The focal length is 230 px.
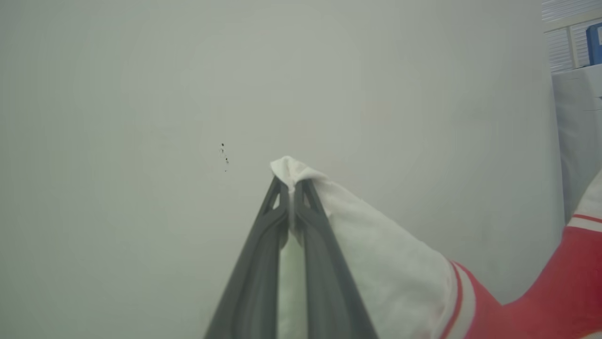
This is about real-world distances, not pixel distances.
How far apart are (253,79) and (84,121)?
34.6 centimetres

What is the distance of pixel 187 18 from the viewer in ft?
1.499

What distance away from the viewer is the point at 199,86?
0.476 meters

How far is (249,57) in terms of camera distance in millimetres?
489

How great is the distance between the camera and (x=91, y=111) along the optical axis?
0.438m

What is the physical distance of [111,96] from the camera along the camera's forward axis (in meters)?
0.444

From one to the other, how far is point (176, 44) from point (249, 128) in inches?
8.68

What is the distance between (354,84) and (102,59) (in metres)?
0.539

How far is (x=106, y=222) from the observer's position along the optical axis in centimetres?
44.8

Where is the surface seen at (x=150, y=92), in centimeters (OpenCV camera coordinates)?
(-30.7, -14.0, 45.8)

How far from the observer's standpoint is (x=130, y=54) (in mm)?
446

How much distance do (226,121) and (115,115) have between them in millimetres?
217

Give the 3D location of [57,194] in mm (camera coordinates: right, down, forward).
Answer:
(-485, 67, 430)

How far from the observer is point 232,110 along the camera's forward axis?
1.639ft

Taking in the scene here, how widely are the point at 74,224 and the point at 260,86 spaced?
18.43 inches

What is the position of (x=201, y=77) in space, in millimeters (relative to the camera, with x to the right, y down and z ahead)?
(-207, -174, 474)

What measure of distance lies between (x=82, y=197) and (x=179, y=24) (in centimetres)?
39.8

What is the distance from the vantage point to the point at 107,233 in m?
0.449
